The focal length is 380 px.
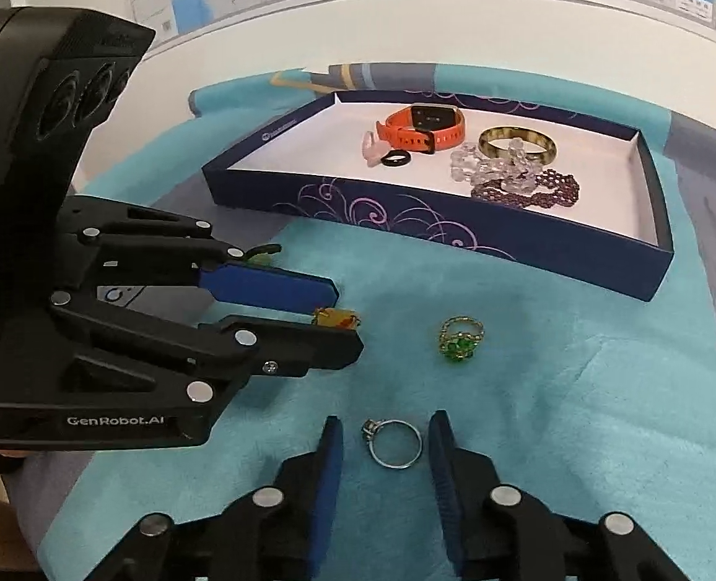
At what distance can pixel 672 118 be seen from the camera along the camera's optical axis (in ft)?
0.82

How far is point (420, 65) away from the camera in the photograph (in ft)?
1.23

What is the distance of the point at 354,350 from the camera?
0.472 ft

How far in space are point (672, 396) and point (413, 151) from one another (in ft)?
0.80

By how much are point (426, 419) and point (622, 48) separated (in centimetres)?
39.4

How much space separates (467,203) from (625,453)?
0.416 feet

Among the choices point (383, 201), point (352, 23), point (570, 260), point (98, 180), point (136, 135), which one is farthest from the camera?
point (136, 135)

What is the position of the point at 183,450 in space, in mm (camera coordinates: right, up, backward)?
(-71, -62, -131)

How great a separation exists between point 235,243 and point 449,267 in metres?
0.13

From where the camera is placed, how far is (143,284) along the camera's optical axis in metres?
0.14

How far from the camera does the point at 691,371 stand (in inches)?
4.48

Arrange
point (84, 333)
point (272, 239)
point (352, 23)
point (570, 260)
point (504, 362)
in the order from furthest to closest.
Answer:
point (352, 23)
point (272, 239)
point (570, 260)
point (504, 362)
point (84, 333)

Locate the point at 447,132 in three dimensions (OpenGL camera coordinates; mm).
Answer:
(66, 122, -268)

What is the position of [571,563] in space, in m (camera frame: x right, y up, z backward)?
(0.045, -0.056, -0.055)

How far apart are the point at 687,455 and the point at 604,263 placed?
0.305ft

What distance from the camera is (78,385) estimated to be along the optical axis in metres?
0.07

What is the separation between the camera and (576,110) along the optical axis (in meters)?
0.30

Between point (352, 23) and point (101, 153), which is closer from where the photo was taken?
point (352, 23)

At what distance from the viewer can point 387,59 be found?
40.2cm

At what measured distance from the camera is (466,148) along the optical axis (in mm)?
276

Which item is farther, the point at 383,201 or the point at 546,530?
the point at 383,201

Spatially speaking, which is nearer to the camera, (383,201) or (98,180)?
(383,201)

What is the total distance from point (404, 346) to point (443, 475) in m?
0.07
